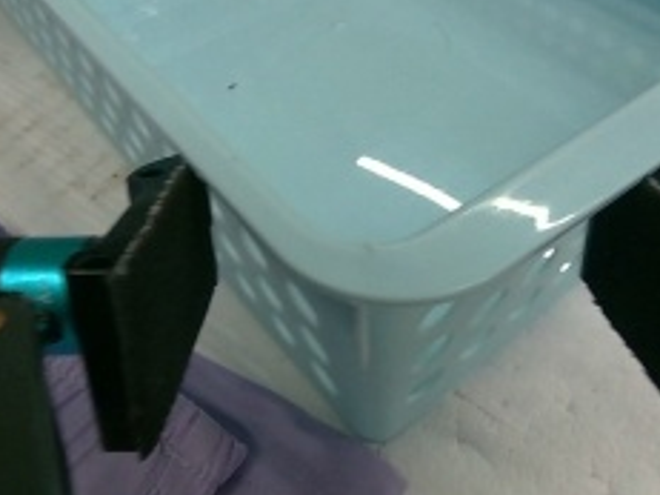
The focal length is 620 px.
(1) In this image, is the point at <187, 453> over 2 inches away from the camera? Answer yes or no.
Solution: Yes
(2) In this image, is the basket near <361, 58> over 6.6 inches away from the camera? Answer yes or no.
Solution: Yes
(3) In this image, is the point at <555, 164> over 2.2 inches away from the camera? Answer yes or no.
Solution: Yes
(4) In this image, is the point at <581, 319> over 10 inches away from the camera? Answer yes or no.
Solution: No
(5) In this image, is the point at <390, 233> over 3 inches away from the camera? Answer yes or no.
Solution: Yes
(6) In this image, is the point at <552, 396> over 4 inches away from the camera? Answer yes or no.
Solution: Yes
